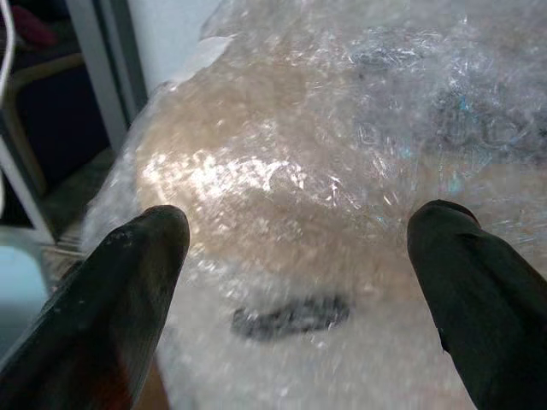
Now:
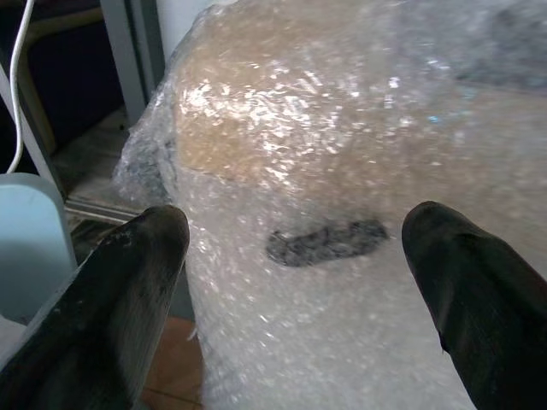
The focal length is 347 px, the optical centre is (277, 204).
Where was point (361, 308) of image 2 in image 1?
[335, 382]
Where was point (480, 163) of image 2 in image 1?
hidden
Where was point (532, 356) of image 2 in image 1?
on the gripper
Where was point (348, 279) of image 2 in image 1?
[318, 353]
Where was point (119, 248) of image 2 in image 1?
on the gripper
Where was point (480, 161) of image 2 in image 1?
hidden
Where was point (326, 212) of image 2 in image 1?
[290, 288]
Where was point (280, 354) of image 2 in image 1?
out of view
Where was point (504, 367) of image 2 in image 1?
on the gripper
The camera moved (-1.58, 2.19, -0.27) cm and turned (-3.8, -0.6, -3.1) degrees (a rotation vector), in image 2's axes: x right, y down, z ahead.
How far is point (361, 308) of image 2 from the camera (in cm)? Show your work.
In image 1: (335, 382)
Lens distortion: small
Without the rotation = (335, 382) rotated by (3.8, 0.6, 3.1) degrees = (328, 357)
Parallax in y = 357 - 308 = 49 px
Pixels from centre = 357 - 204 = 153 px
Depth = (focal length · move down - pixels from centre · move ahead) / parallax = (347 · 2.19 - 153 · (-0.27)) / 49 = (759.93 - (-41.31)) / 49 = 801.24 / 49 = 16.4 cm
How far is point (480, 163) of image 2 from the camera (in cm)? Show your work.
In image 1: hidden, so can't triangulate
Depth ≈ 12.0 cm
